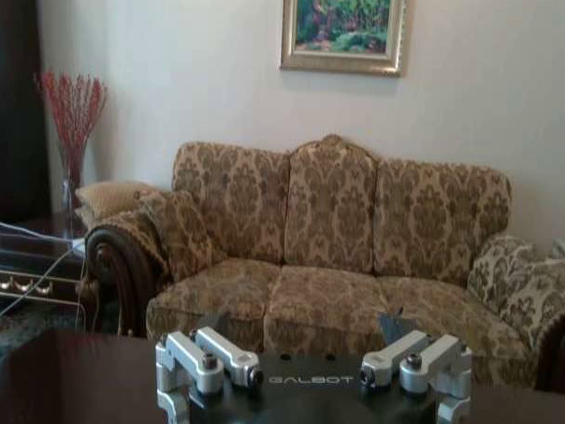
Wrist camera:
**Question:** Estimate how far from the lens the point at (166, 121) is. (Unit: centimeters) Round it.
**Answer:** Around 227 centimeters.

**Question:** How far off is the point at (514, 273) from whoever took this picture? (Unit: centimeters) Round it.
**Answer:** 141 centimeters or so.

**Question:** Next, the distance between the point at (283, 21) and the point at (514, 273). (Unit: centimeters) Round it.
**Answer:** roughly 174 centimeters

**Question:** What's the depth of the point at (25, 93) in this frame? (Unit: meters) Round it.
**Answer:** The camera is 2.21 meters from the point at (25, 93).

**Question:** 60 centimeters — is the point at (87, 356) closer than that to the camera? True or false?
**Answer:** false

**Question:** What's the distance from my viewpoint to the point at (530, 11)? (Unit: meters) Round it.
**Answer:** 1.89 meters or so.

